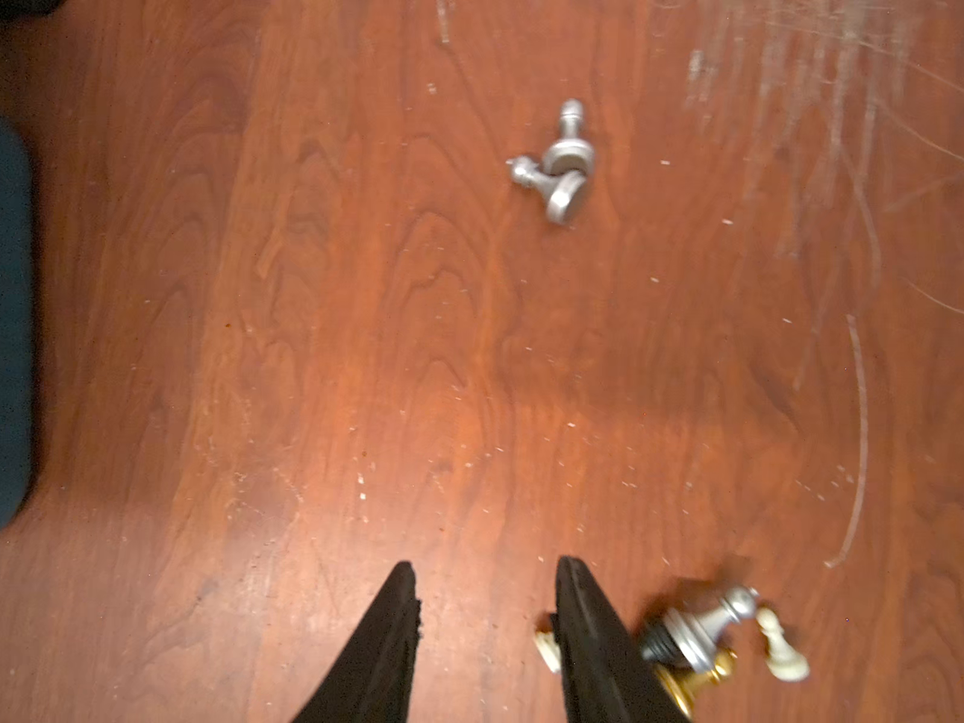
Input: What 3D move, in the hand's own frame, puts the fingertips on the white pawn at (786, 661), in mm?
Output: Roughly 132mm to the right, 108mm down and 45mm forward.
